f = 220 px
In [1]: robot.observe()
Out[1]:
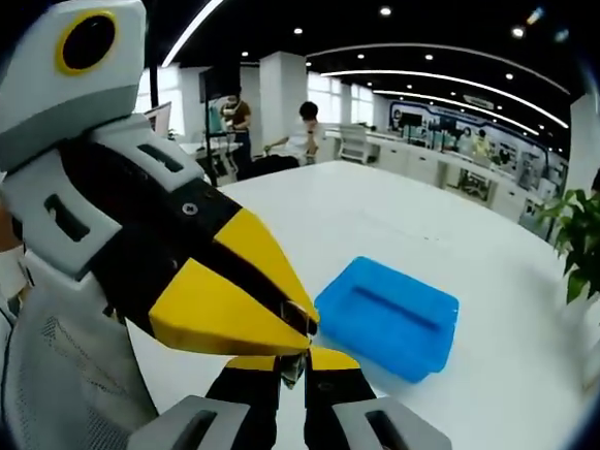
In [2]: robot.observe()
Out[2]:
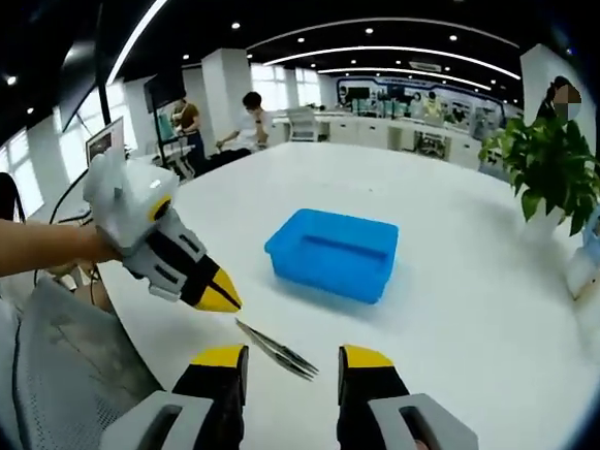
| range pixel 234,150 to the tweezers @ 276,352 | 2.187 m |
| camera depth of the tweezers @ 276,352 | 0.210 m |
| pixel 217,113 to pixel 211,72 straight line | 0.835 m |
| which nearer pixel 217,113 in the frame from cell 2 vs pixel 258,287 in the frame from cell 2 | Pixel 258,287 in the frame from cell 2 |
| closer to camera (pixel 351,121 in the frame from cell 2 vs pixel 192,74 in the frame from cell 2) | Pixel 351,121 in the frame from cell 2 |
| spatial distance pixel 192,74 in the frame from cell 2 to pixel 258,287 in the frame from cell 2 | 4.917 m |
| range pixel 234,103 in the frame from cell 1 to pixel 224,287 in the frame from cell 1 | 2.548 m |
